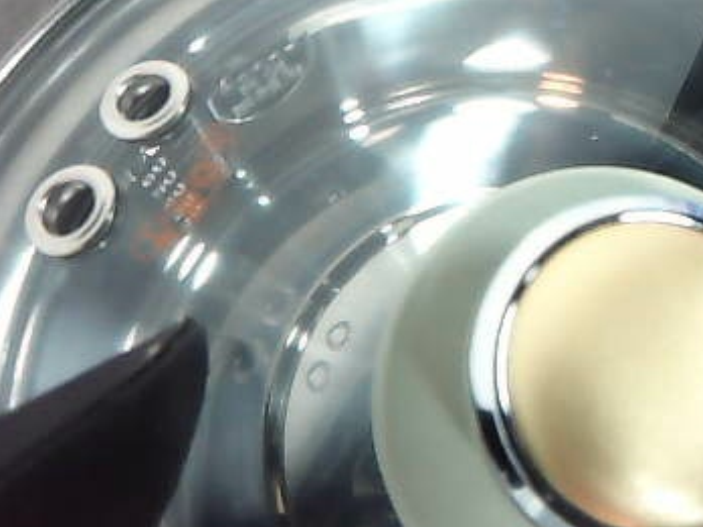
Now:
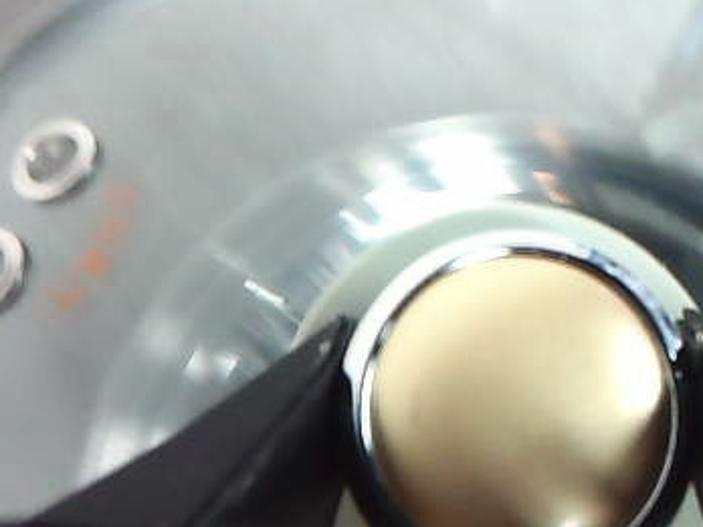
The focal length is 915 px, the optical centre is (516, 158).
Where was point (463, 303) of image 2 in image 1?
moved
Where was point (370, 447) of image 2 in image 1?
moved
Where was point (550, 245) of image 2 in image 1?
moved
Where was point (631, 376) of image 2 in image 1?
moved
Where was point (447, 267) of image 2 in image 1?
moved
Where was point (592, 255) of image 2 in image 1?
moved
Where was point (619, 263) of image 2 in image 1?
moved
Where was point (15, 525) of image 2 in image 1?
on the gripper
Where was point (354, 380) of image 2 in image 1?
moved
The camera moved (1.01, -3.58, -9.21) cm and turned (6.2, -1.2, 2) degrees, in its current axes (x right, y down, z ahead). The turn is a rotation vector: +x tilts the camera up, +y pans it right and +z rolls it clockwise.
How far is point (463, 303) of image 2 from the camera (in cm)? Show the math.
In image 1: it moved, so can't triangulate
Depth by eye ≈ 11.4 cm
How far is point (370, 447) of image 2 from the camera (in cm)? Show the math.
In image 1: it moved, so can't triangulate
Depth by eye ≈ 10.9 cm
